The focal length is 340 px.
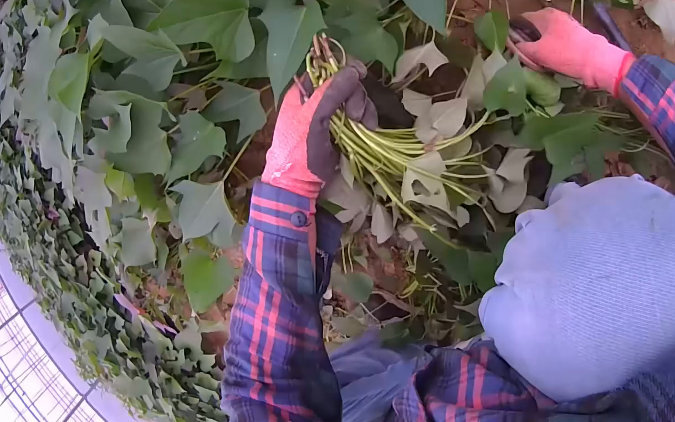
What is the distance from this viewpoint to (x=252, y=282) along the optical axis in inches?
12.23

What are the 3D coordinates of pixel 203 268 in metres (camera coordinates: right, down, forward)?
(-0.190, 0.078, 0.456)

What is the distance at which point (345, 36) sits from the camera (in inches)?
12.39

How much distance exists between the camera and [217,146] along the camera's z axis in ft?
1.195

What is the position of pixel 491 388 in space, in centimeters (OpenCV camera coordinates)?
(8.3, 9.8, 15.7)

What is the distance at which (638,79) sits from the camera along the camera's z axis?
0.209 m

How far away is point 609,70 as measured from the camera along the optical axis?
23.4 cm

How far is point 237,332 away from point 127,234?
0.349 meters

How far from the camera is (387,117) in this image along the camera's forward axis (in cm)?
40.4

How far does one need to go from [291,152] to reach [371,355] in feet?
1.317

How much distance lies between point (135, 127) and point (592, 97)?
0.517m

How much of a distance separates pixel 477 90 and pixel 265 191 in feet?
0.772

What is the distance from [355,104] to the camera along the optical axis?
0.294 meters

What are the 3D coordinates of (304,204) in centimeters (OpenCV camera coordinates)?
(-3.1, -0.6, 31.8)

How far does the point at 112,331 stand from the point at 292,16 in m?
1.310

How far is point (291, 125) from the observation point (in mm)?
288

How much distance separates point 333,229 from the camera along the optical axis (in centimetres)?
40.1
